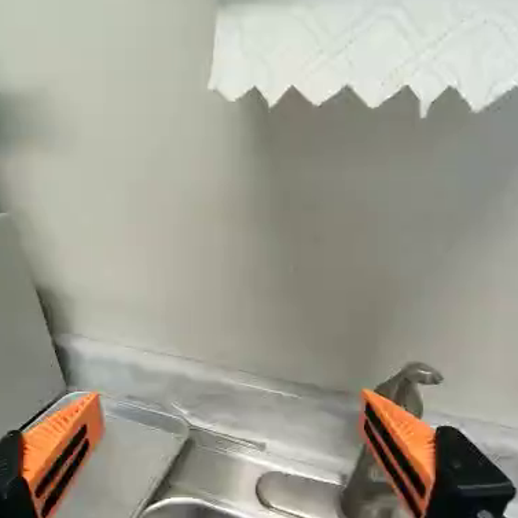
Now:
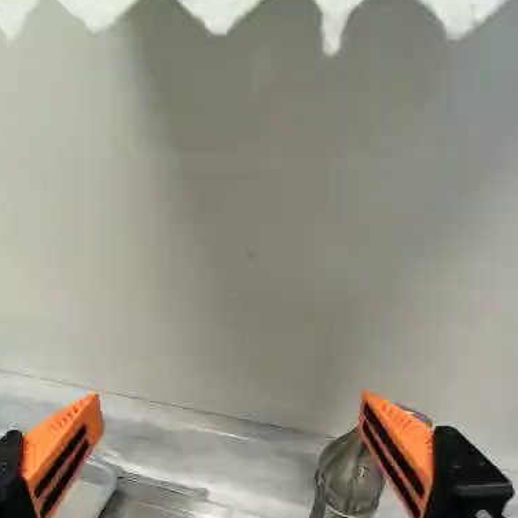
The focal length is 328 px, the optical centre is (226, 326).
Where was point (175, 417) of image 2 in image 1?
[240, 378]
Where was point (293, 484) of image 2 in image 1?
[338, 435]
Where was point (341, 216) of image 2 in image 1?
[392, 212]
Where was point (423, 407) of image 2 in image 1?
[454, 371]
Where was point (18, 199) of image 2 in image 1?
[135, 197]
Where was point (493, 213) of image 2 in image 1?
[512, 211]
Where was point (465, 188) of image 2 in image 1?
[490, 192]
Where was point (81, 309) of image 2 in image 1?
[172, 286]
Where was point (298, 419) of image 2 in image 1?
[345, 383]
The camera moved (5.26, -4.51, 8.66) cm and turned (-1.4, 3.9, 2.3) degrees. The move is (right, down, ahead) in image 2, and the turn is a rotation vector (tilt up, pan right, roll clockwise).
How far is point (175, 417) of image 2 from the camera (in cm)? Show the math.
Same point in image 1: (240, 378)
Lens distortion: small
With the camera's turn undone = (240, 378) rotated by (1.4, -3.9, -2.3) degrees = (220, 370)
Parallax in y = 370 - 417 = -47 px
Pixels from centre = 370 - 326 = 44 px
Depth = (focal length × move down - pixels from centre × move ahead) / parallax = (328 × (-4.51) - 44 × 8.66) / (-47) = (-1479.28 - 381.04) / (-47) = -1860.32 / (-47) = 39.6 cm
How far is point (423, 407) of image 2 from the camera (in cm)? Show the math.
Same point in image 1: (454, 371)
Lens distortion: small
With the camera's turn undone = (454, 371) rotated by (1.4, -3.9, -2.3) degrees = (423, 353)
Parallax in y = 353 - 407 = -54 px
Pixels from centre = 353 - 326 = 27 px
Depth = (focal length × move down - pixels from centre × move ahead) / parallax = (328 × (-4.51) - 27 × 8.66) / (-54) = (-1479.28 - 233.82) / (-54) = -1713.1 / (-54) = 31.7 cm
